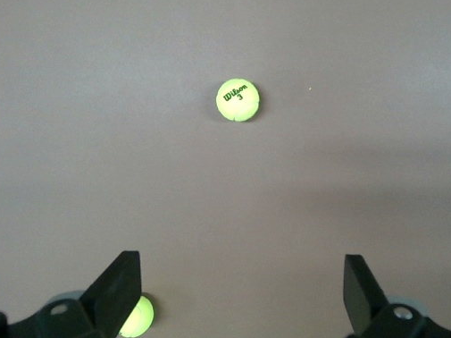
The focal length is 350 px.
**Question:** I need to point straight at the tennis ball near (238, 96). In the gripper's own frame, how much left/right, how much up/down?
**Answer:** Left: 1 inch; up: 4 inches.

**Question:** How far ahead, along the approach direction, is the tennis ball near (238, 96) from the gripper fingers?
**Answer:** 15 inches.

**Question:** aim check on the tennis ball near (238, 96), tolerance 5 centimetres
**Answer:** No.

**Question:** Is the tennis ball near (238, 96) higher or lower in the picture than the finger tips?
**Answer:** In the picture, the tennis ball near (238, 96) appears higher than the finger tips.

